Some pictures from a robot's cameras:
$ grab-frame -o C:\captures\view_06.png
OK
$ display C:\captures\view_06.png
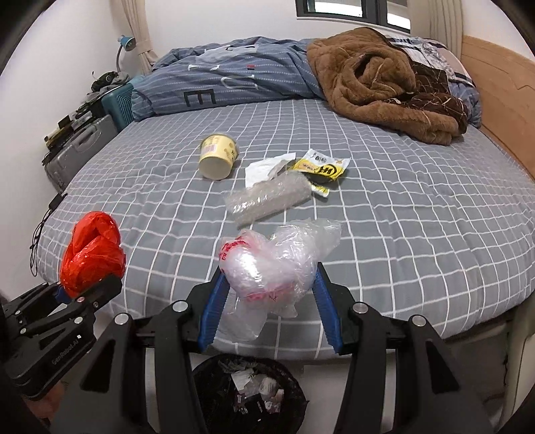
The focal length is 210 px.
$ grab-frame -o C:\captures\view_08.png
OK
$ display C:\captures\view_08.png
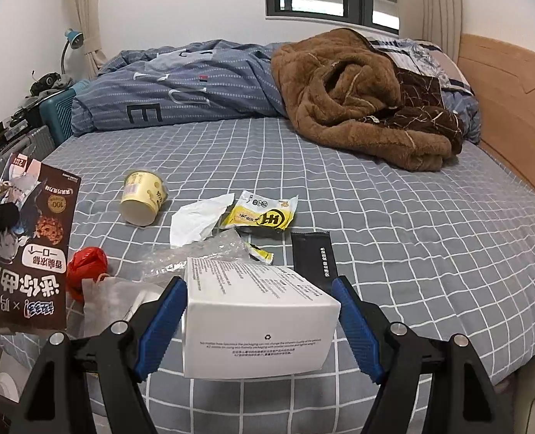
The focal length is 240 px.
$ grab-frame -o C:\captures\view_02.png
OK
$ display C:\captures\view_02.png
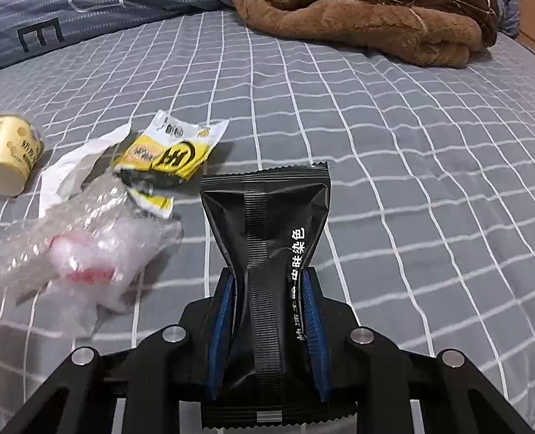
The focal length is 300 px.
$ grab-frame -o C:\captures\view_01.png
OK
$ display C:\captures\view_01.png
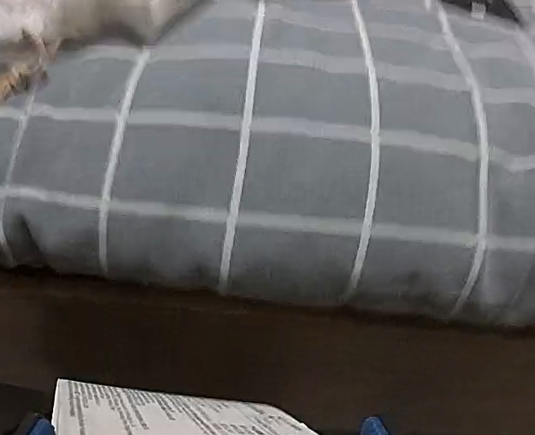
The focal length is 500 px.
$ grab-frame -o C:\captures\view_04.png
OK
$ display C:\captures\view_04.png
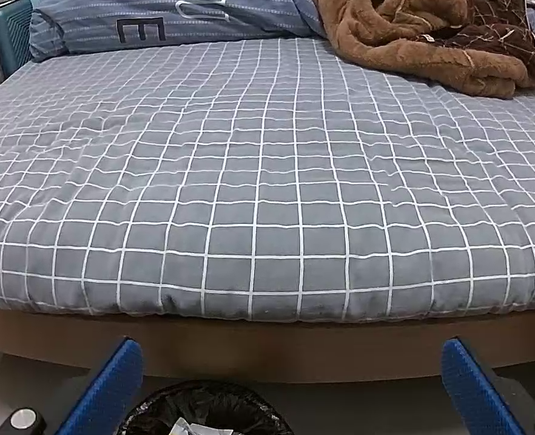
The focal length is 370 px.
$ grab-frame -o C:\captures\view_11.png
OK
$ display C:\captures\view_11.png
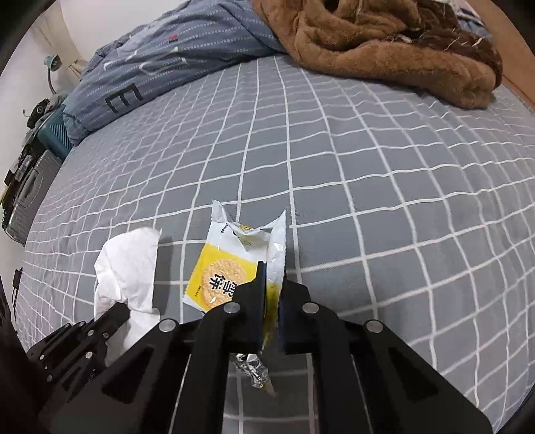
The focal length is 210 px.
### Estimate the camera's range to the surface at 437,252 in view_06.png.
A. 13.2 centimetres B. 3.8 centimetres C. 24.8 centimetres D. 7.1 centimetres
C

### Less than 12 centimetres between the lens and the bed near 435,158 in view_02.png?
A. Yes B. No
B

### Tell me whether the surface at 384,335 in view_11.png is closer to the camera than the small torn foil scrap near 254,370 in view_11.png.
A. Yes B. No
A

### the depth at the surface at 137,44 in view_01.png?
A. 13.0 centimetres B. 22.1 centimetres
B

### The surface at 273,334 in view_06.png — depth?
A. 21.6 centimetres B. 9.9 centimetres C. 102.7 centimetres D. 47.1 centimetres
A

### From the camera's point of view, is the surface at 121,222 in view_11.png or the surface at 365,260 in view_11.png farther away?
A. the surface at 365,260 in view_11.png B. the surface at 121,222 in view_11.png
B

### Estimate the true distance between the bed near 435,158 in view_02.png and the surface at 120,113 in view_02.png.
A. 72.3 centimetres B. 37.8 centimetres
B

